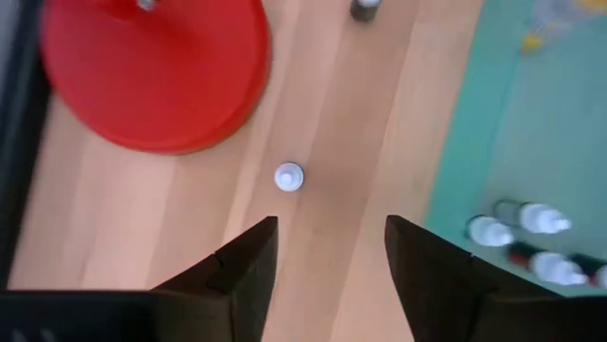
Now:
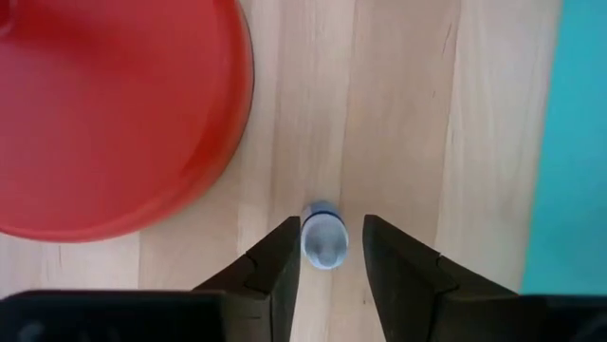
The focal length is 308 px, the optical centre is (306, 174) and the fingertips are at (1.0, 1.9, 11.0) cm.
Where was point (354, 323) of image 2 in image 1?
[305, 240]
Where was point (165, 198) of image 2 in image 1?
[196, 137]
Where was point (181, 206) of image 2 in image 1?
[209, 142]
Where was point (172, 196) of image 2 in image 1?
[201, 136]
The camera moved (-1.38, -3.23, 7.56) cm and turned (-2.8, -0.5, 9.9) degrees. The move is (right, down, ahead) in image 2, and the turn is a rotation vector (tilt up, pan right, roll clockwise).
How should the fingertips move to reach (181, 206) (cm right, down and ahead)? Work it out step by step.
In image 1: (209, 142)
Lens distortion: small
With the camera's turn undone = (209, 142) rotated by (2.8, 0.5, -9.9) degrees = (206, 144)
Parallax in y = 144 − 206 = -62 px
Pixels from centre = 144 − 174 = -30 px
Depth = (focal length × move down − pixels from centre × move ahead) ÷ parallax = (308 × (-3.23) − (-30) × 7.56) ÷ (-62) = (-994.84 − (-226.8)) ÷ (-62) = -768.04 ÷ (-62) = 12.4 cm
Right of the camera = (x − centre x) × depth ÷ focal length = (181 − 306) × 12.4 ÷ 308 = -5.0 cm
Down from the camera = (y − centre y) × depth ÷ focal length = (206 − 174) × 12.4 ÷ 308 = 1.3 cm
From the fingertips = (right, down, depth) − fingertips = (-5.0, 1.3, 12.4) − (1.0, 1.9, 11.0) = (-6.0, -0.6, 1.4) cm
Is that point where the fingertips would close? no
